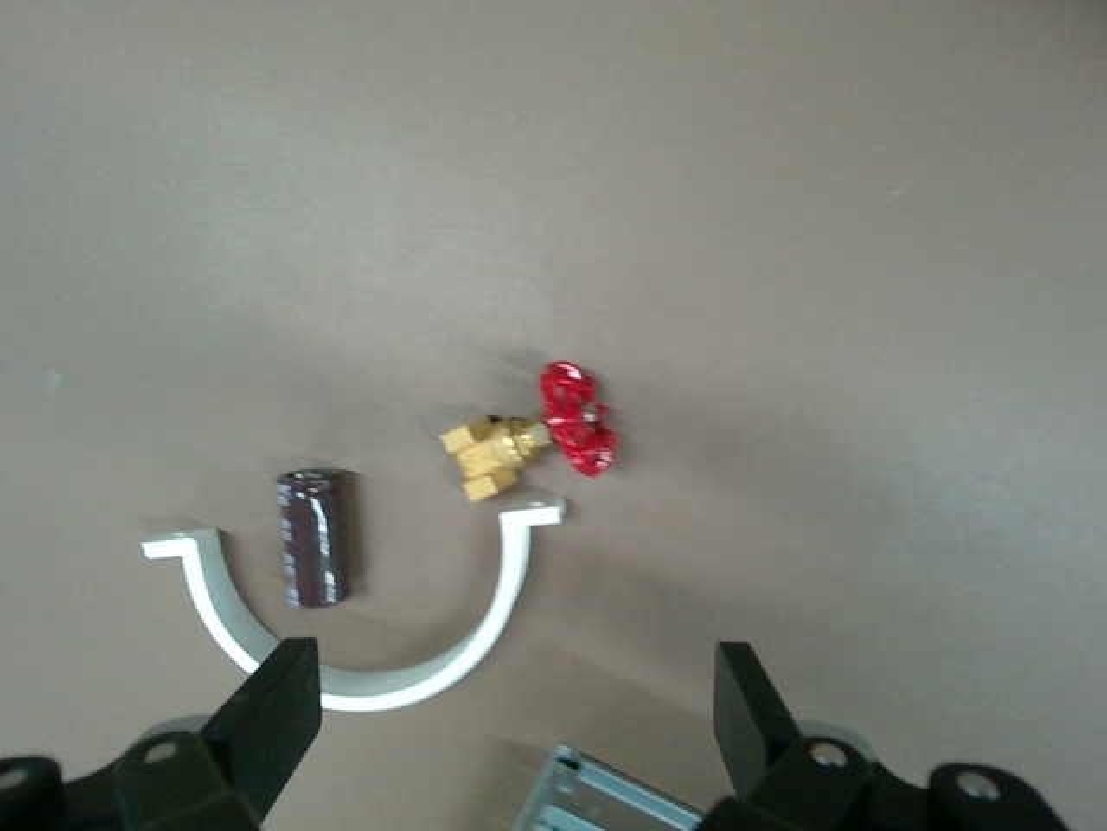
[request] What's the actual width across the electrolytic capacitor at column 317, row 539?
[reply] 27 millimeters
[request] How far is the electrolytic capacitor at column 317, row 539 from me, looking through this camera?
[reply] 306 millimeters
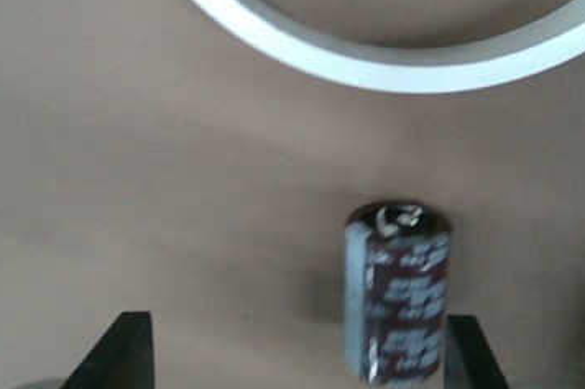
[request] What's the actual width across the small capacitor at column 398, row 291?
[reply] 29 millimeters
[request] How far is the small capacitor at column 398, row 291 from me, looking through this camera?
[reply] 175 millimeters
